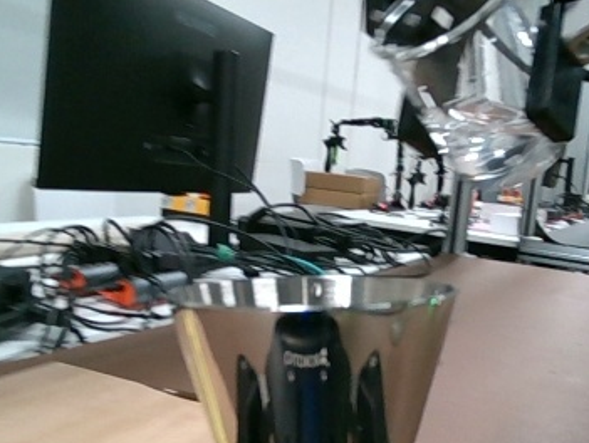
Operator: Estimate how far from the lens pixel (x=172, y=406) is.
Options: 27.5 cm | 42.0 cm
Robot: 42.0 cm
Operator: Estimate the distance between the camera and pixel (x=269, y=437).
Options: 8.4 cm | 16.9 cm | 4.2 cm | 2.1 cm
Robot: 8.4 cm
Operator: Distance of the upright metal cup at pixel (x=312, y=368) from the lens?
Options: 5.7 cm | 4.0 cm | 8.1 cm
Robot: 8.1 cm
Operator: Which of pixel (x=148, y=254) or pixel (x=183, y=89) is the shorter distance from the camera?
Options: pixel (x=148, y=254) | pixel (x=183, y=89)
Robot: pixel (x=148, y=254)
Operator: How far is pixel (x=172, y=406) from the upright metal cup at pixel (x=312, y=368)?
Options: 78.6 cm | 36.3 cm
Robot: 36.3 cm
Operator: Pixel (x=225, y=244) is how far from pixel (x=183, y=89)?
Options: 25.4 cm | 14.7 cm | 43.8 cm | 75.7 cm
Robot: 25.4 cm
Operator: What's the depth of pixel (x=257, y=42) in this frame?
Options: 127.0 cm | 233.6 cm
Robot: 127.0 cm
Operator: how much behind pixel (x=321, y=307) is pixel (x=225, y=244)
Options: 97.5 cm | 47.3 cm
Robot: 97.5 cm
